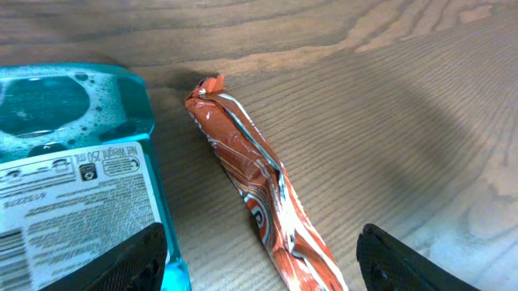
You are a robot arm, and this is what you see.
If the camera were focused on the red-orange packet at (299, 251), would switching to the black barcode at (14, 275) mean focusing nearer? Answer: Yes.
If the black barcode at (14, 275) were pushed sideways toward the image's nearest edge, would it go right or left? Answer: Left.
After rotating the image 360 degrees, does the red-orange packet at (299, 251) appear to the left of the translucent teal plastic bottle at (74, 105)? Answer: No.
To push the black barcode at (14, 275) aside, should the gripper travel along the left or right part of the frame? Answer: Left.
From the camera's view, does putting your hand on the left side of the translucent teal plastic bottle at (74, 105) and pushing move the translucent teal plastic bottle at (74, 105) toward the red-orange packet at (299, 251)? Answer: Yes.
With pixel rows counted downward from the top edge, which has the smaller row number, the black barcode at (14, 275) or the translucent teal plastic bottle at (74, 105)? Answer: The translucent teal plastic bottle.
